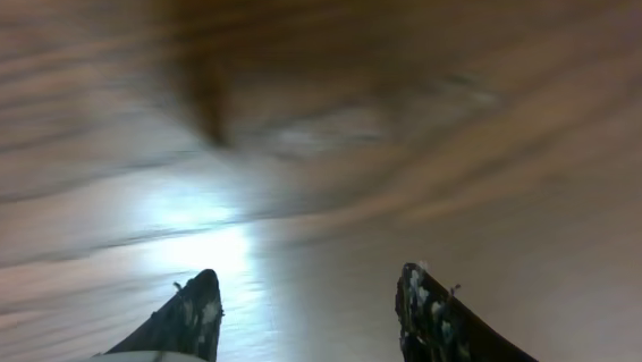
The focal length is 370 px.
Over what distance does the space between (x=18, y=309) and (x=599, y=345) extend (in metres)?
0.29

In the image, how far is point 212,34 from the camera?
0.11 meters

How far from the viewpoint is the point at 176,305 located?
7.3 centimetres

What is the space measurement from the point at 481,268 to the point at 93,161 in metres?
0.17

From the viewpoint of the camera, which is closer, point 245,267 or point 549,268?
point 245,267

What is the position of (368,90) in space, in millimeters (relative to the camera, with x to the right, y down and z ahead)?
(16, -31, 126)

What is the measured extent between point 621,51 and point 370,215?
0.368 feet

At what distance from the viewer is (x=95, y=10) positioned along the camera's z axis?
9.9cm

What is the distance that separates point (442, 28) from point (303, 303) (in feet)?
0.39

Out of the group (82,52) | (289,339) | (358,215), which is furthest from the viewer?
(289,339)

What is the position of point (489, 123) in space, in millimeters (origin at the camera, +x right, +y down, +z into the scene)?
(64, -22, 142)

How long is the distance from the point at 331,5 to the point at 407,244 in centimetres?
9.9

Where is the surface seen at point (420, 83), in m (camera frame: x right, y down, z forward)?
(0.034, -0.034, 0.129)

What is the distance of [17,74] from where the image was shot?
0.332 ft

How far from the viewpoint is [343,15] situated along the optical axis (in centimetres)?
11.4

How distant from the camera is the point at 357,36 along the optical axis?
118 millimetres

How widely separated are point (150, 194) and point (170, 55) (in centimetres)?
4.8

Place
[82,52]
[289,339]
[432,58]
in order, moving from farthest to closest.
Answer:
[289,339] > [432,58] > [82,52]

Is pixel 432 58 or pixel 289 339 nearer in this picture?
pixel 432 58

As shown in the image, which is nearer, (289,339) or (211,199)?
(211,199)

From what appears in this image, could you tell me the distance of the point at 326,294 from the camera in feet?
0.53

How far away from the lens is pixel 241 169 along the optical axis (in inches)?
5.05

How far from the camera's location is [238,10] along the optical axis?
107mm
